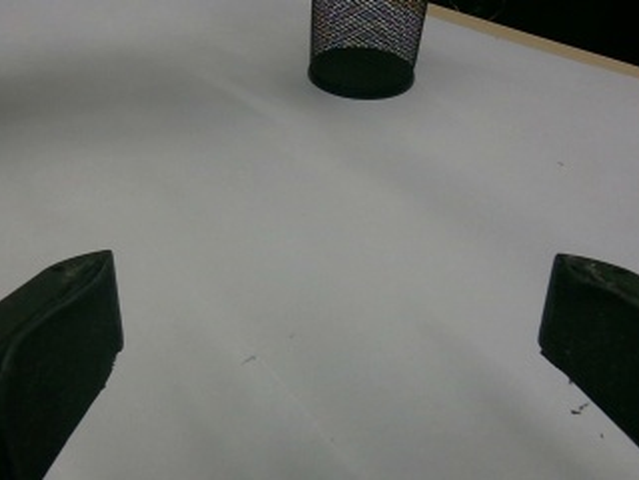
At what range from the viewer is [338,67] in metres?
0.311

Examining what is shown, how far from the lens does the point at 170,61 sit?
14.03 inches

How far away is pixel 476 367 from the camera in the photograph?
0.555 ft

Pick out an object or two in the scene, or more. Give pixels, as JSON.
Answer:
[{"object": "mesh cup", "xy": [366, 45]}]

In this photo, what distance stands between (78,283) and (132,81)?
308mm

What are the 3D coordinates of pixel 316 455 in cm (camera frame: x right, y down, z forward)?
(-0.1, 7.1, 14.2)

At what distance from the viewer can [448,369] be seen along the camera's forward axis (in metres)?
0.168

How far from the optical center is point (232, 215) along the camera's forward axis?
0.734ft

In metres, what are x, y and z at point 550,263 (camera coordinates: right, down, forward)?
(0.108, 0.011, 0.210)

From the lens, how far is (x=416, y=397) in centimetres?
15.9

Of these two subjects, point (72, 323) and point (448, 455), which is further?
point (448, 455)

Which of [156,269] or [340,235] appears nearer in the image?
[156,269]

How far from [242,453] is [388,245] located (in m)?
0.115

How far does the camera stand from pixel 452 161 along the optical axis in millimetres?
267

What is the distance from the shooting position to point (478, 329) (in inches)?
7.14

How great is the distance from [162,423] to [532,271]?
171 mm

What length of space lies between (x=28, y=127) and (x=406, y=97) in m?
0.264

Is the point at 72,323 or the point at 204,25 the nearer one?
the point at 72,323
